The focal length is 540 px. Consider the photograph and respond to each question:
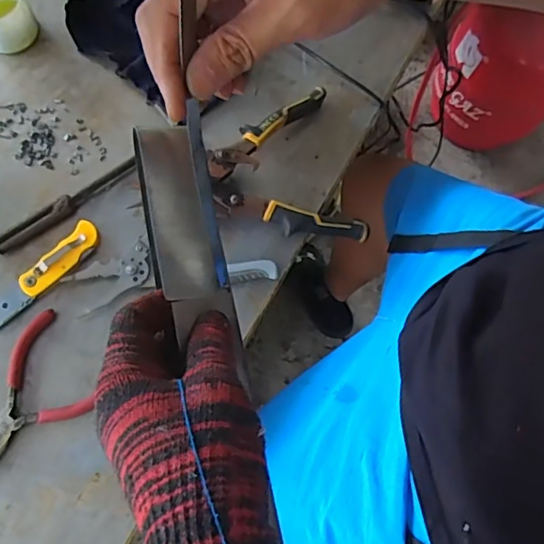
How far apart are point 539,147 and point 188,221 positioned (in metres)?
1.442

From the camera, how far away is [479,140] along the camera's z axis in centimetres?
140.0

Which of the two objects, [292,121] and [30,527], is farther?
[292,121]

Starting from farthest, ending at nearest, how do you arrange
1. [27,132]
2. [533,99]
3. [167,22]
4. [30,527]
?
[533,99], [27,132], [30,527], [167,22]

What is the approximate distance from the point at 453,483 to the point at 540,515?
0.099m

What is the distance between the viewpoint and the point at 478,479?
1.224 feet

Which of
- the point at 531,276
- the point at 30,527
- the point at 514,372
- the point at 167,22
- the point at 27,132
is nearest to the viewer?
the point at 167,22

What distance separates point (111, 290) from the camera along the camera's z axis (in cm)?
51.7

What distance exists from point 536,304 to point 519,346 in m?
0.032

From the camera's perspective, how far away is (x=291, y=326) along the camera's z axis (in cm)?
131.4

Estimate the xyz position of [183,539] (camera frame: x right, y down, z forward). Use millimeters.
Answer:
(-35, 106, 212)

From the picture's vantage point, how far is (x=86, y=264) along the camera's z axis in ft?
1.723

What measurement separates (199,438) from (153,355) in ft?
0.209

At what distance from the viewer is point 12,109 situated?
0.578 metres

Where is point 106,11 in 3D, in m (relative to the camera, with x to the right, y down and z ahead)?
(-0.187, -0.295, 0.601)

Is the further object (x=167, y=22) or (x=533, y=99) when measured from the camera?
(x=533, y=99)

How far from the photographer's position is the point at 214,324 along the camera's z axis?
300 mm

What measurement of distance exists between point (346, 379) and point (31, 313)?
1.027 feet

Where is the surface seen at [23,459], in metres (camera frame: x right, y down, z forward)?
(-0.224, 0.169, 0.478)

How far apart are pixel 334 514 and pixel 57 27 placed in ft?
1.943

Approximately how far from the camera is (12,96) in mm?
581

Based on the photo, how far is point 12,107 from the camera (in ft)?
1.893

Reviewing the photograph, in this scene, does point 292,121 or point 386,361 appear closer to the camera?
point 386,361
